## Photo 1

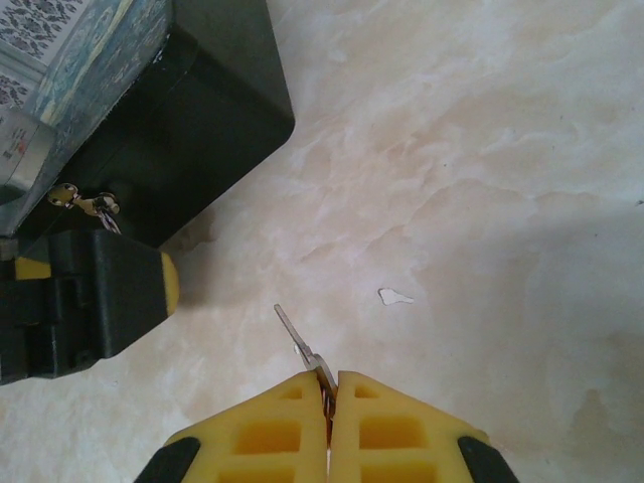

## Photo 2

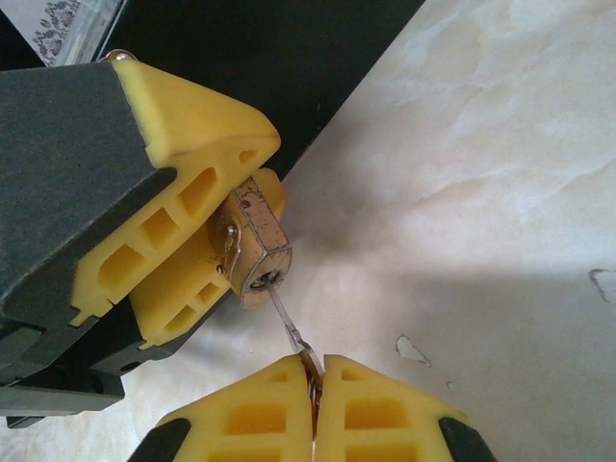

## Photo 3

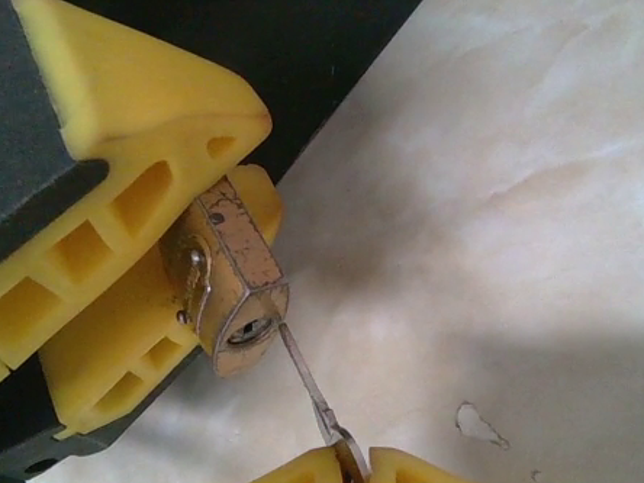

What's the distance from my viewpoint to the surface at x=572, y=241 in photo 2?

approx. 3 in

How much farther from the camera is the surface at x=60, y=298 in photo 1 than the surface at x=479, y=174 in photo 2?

3 in

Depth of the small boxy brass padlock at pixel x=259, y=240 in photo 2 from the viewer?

approx. 4 in

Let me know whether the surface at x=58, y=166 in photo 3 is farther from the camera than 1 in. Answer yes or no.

yes

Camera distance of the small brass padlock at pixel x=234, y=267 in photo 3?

approx. 4 in

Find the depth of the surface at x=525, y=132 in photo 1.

approx. 6 in

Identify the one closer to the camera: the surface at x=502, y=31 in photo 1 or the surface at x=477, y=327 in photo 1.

the surface at x=477, y=327 in photo 1

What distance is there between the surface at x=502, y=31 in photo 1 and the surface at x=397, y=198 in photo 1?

approx. 3 in

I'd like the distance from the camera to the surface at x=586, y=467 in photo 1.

approx. 4 in

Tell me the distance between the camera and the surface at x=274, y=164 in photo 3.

approx. 7 in

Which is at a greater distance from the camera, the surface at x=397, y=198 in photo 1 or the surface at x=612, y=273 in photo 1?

the surface at x=397, y=198 in photo 1

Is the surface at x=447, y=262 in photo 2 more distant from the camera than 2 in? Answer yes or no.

yes

